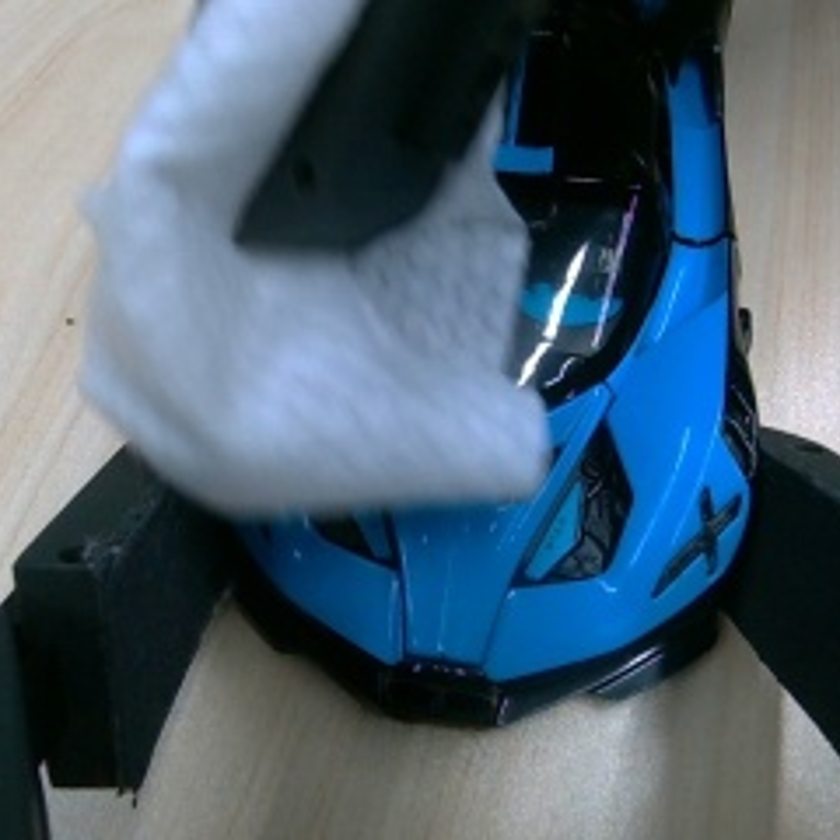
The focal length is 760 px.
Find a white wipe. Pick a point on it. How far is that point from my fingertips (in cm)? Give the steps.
Where the fingertips would meet: at (463, 470), depth ≈ 11.4 cm
White wipe: at (292, 376), depth ≈ 6.7 cm
Forward = object depth - fingertip depth = 6.7 - 11.4 = -4.7 cm
Right of the fingertips ≈ -1.9 cm
Down from the fingertips ≈ -1.1 cm
Straight-line distance = sqrt(forward^2 + right^2 + down^2) = sqrt((-4.7)^2 + (-1.9)^2 + (-1.1)^2) = 5.2 cm
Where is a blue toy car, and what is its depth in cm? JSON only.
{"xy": [477, 610], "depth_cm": 7.9}
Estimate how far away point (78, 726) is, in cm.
6.2
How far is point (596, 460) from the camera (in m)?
0.083
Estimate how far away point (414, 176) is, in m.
0.071
